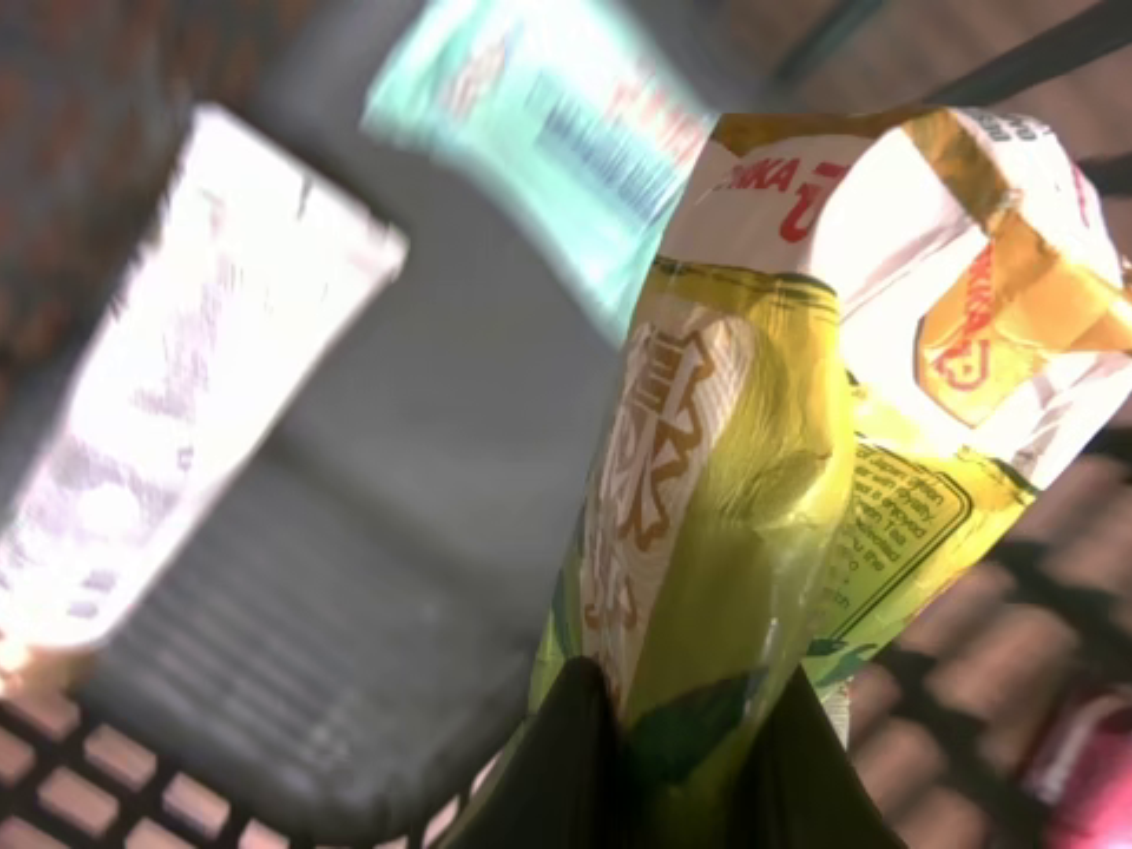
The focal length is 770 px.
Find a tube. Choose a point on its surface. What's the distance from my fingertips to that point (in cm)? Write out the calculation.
Where the fingertips would meet: pixel (651, 698), depth: about 9.5 cm
Tube: pixel (270, 258), depth: about 26.1 cm
Ahead = object depth - fingertip depth = 26.1 - 9.5 = 16.6 cm
Right of the fingertips: about -13.2 cm
Down from the fingertips: about -9.2 cm
Distance = sqrt(ahead^2 + right^2 + down^2) = sqrt(16.6^2 + (-13.2)^2 + (-9.2)^2) = 23.1 cm
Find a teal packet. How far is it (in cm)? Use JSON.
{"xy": [527, 86], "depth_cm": 26.5}
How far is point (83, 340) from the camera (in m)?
0.28
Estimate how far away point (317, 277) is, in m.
0.27
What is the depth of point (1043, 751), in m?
0.14
